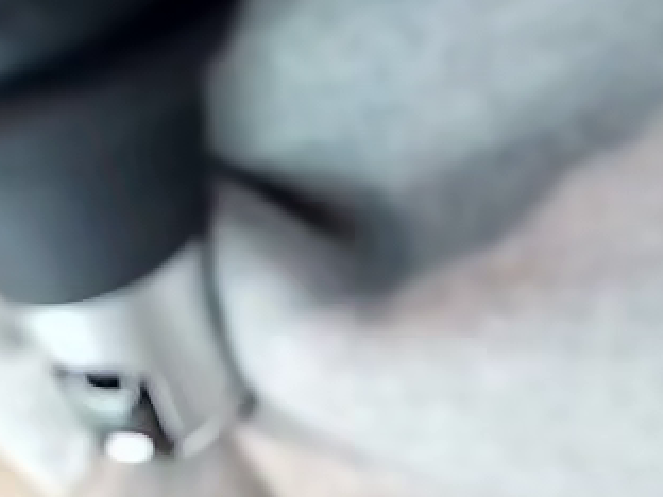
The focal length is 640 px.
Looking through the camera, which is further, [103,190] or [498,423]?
[498,423]

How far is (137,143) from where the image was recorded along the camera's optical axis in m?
0.062

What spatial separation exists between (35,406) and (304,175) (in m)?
0.051

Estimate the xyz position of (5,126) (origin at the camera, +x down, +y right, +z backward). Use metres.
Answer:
(-0.011, -0.030, -0.055)

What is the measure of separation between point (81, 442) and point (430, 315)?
0.053 meters

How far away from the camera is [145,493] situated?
87 millimetres

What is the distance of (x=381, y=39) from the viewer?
0.071m

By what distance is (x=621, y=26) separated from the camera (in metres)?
0.066

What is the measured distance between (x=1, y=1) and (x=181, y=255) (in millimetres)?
36

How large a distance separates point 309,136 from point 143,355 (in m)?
0.035

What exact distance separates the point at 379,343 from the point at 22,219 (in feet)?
0.154

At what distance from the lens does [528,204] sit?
7.1 cm

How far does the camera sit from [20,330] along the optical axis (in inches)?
3.12

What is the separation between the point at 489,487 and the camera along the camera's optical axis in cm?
8.9

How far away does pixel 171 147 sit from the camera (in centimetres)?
6.6

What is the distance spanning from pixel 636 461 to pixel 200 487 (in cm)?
5.4

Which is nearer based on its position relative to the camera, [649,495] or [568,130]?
[568,130]

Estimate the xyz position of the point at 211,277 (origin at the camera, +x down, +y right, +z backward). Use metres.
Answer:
(0.004, -0.015, -0.081)

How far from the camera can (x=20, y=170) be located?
5.8 cm

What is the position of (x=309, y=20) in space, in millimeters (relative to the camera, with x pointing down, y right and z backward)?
(-26, -2, -70)
